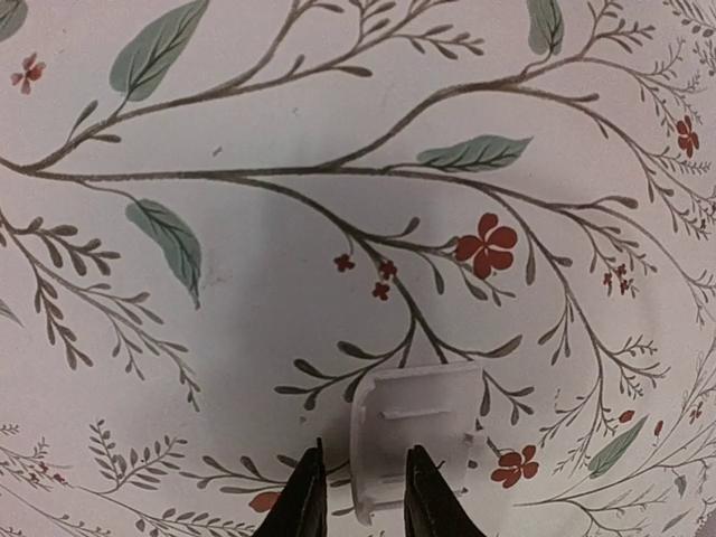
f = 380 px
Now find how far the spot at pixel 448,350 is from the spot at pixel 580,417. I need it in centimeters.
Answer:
approx 6.1 centimeters
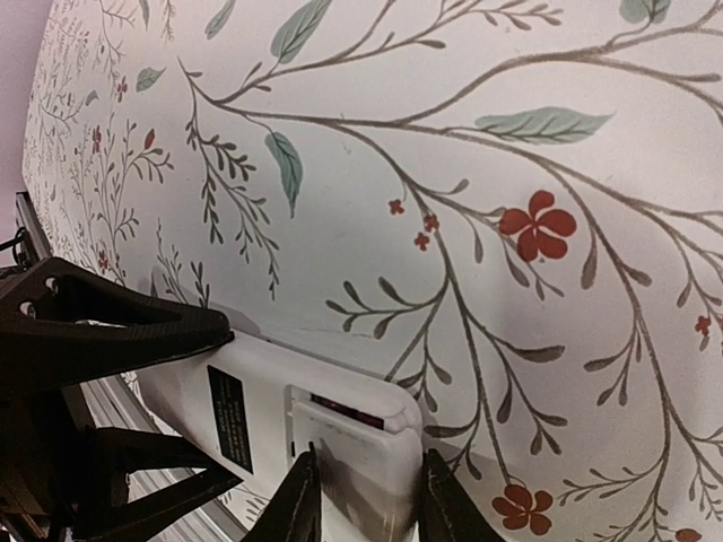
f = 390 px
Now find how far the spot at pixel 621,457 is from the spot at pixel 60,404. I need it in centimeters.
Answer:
approx 18.4 centimeters
